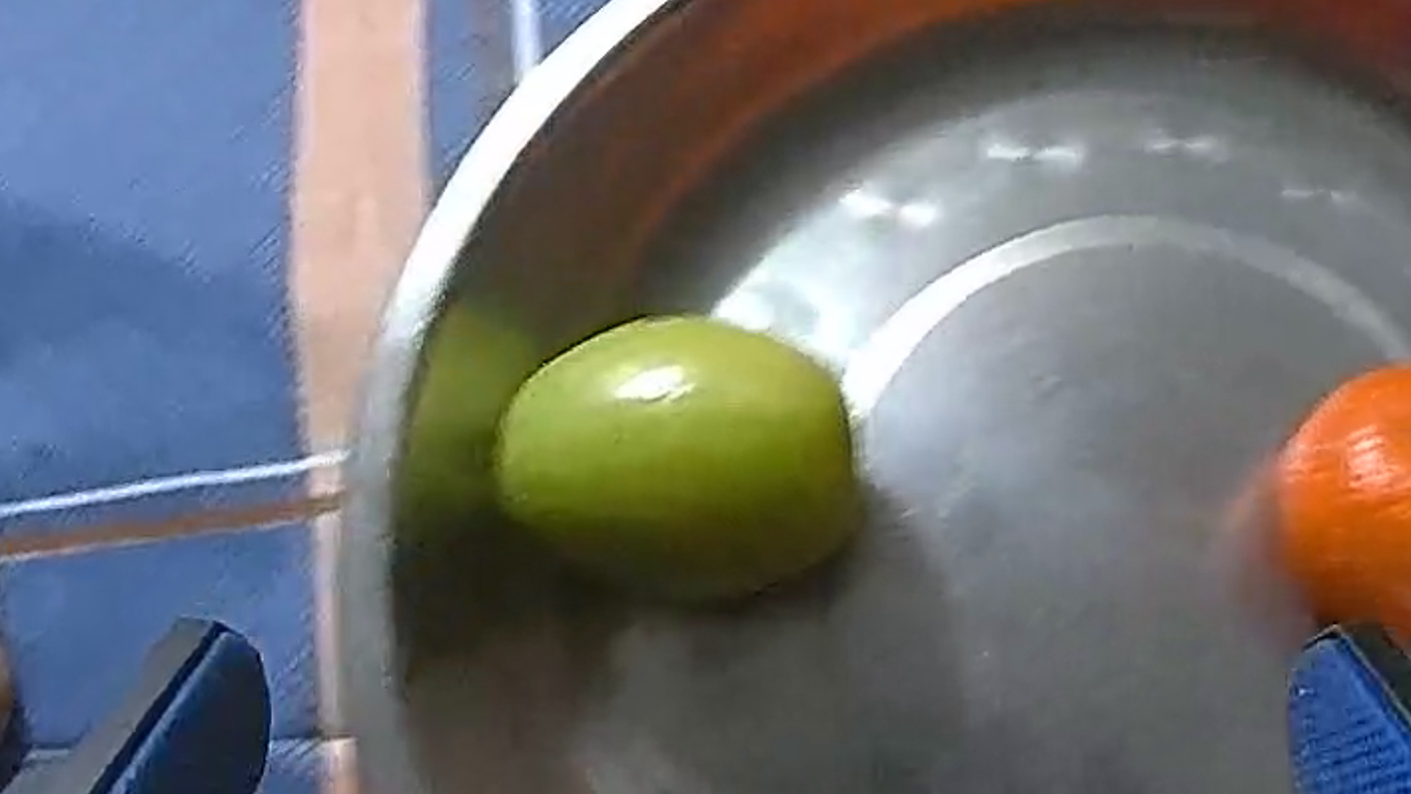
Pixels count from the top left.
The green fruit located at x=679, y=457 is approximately 0.050 m in width.
